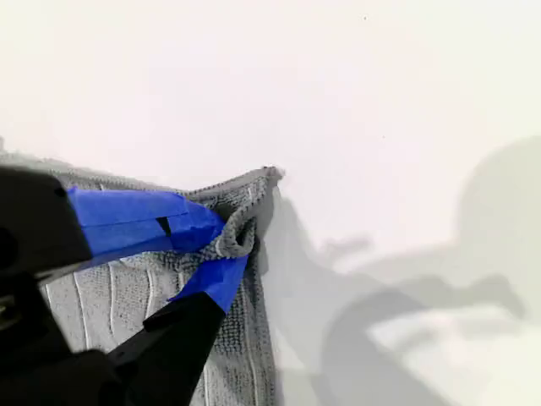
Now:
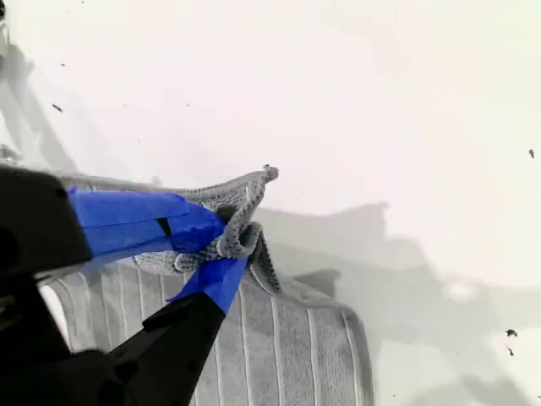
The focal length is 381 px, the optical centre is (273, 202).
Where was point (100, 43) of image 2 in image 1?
out of view
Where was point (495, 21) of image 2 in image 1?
out of view
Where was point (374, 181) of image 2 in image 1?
out of view
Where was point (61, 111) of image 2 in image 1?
out of view
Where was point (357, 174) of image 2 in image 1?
out of view
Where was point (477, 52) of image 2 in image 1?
out of view
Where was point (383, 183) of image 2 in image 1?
out of view
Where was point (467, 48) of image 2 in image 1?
out of view
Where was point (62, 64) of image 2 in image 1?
out of view
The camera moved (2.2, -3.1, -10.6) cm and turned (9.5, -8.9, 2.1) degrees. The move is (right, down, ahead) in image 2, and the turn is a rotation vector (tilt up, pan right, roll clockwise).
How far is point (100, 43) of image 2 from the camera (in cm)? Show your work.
In image 1: out of view, so can't triangulate
Estimated depth ≈ 29.1 cm
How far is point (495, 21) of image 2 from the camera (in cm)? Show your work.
In image 1: out of view, so can't triangulate
Estimated depth ≈ 15.7 cm
